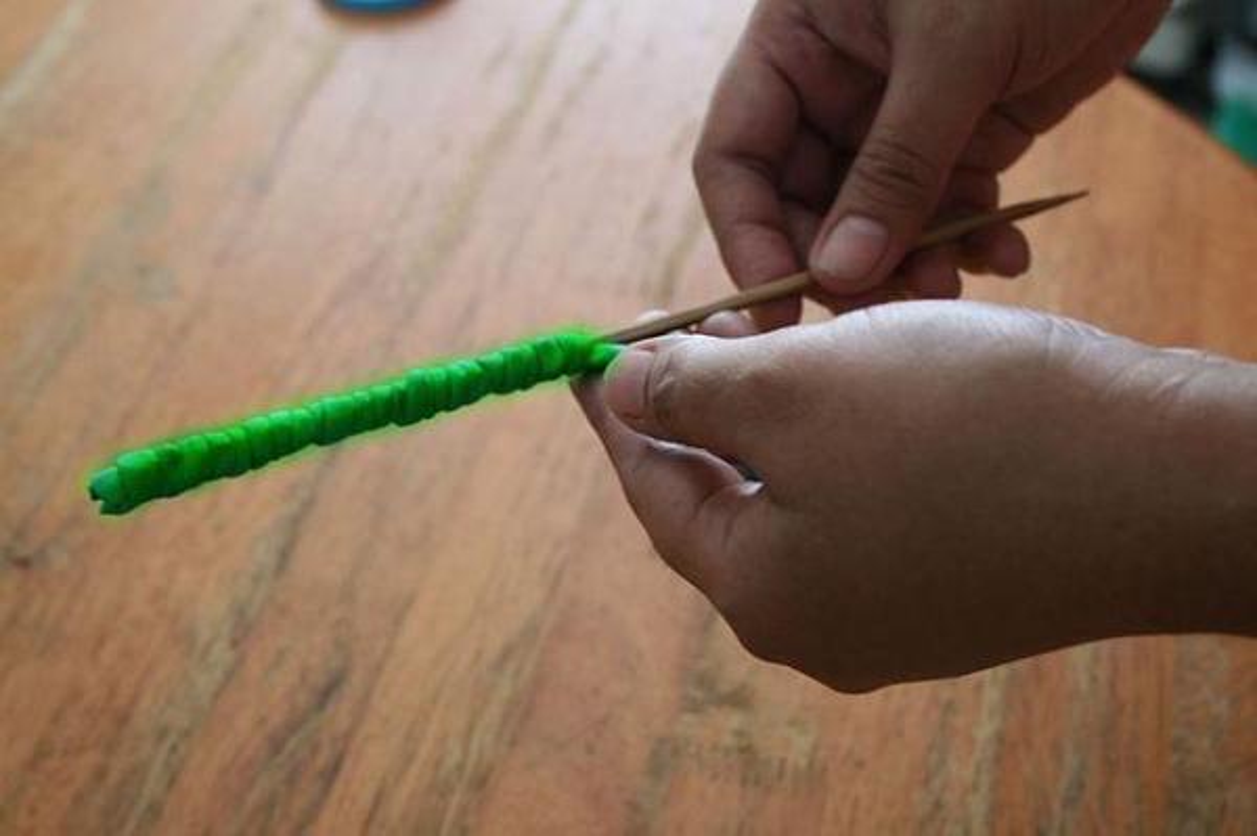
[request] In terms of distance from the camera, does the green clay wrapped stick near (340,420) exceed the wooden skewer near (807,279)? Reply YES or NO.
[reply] NO
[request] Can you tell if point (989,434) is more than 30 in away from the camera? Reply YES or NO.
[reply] NO
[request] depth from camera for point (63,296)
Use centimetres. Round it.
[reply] Maybe 55 cm.
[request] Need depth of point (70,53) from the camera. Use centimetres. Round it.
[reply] 62 cm or so.
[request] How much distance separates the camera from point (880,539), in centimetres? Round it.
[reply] Somewhere near 39 cm.
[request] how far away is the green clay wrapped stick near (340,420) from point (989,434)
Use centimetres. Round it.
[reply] Estimated: 14 cm.
